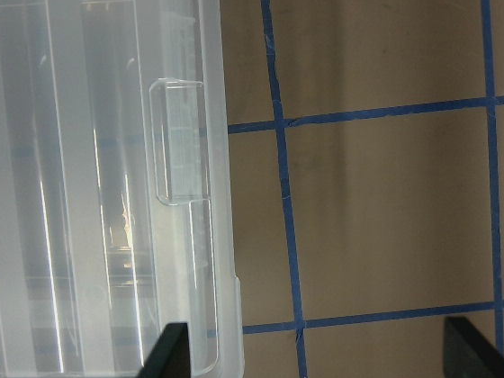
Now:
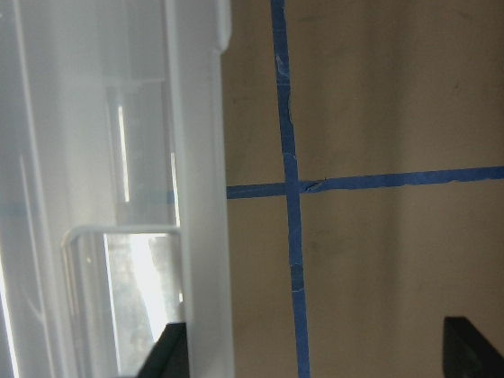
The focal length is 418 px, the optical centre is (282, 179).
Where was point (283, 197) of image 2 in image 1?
[274, 130]
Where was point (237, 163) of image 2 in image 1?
[241, 107]
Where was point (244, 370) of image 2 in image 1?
[250, 259]
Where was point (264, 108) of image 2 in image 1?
[258, 70]
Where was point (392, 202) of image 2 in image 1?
[347, 132]
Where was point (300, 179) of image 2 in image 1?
[284, 117]
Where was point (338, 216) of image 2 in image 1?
[311, 142]
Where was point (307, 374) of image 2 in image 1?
[295, 261]
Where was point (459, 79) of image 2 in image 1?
[385, 47]
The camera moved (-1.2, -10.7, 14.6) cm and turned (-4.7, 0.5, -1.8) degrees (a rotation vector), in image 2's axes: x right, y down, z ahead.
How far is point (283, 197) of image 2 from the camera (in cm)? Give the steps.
In image 1: (274, 130)
Lens distortion: small
Without the rotation = (274, 130) rotated by (4.7, -0.5, 1.8) degrees = (272, 95)
Disparity in y = 95 - 197 = -102 px
Pixels from centre = 95 - 179 = -84 px
Depth = (focal length × move down - pixels from centre × move ahead) / disparity = (418 × (-10.7) - (-84) × 14.6) / (-102) = (-4472.6 - (-1226.4)) / (-102) = -3246.2 / (-102) = 31.8 cm
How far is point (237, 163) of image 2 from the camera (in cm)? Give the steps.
In image 1: (241, 107)
Lens distortion: small
Without the rotation = (241, 107) rotated by (4.7, -0.5, 1.8) degrees = (239, 70)
Disparity in y = 70 - 163 = -93 px
Pixels from centre = 70 - 179 = -109 px
Depth = (focal length × move down - pixels from centre × move ahead) / disparity = (418 × (-10.7) - (-109) × 14.6) / (-93) = (-4472.6 - (-1591.4)) / (-93) = -2881.2 / (-93) = 31.0 cm
